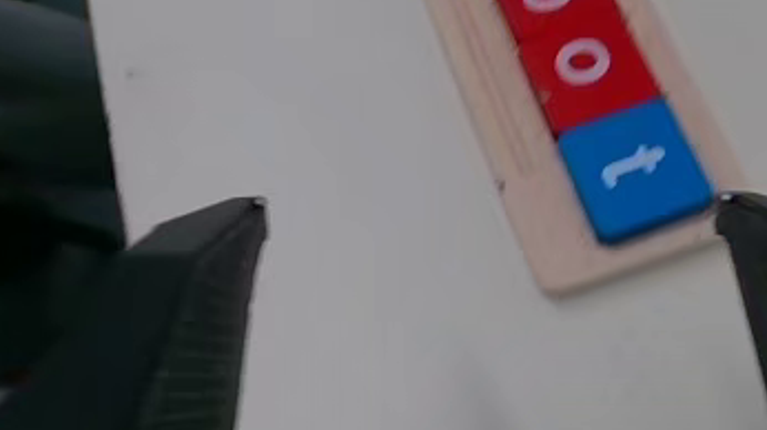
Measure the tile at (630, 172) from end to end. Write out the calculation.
True size ≈ 3.3 cm
Edges: (577, 195), (690, 148)
Size in pixels = √((690 − 577)² + (195 − 148)²) = 122 px
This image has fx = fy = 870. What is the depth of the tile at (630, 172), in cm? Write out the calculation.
Distance = focal length × true size ÷ size in pixels = 870 × 3.3 ÷ 122 = 23.5 cm
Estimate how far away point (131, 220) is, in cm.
25.9
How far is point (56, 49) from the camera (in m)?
0.505
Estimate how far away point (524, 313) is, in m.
0.230
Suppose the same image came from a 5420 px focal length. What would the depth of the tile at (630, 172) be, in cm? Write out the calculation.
Distance = focal length × true size ÷ size in pixels = 5420 × 3.3 ÷ 122 = 146.6 cm
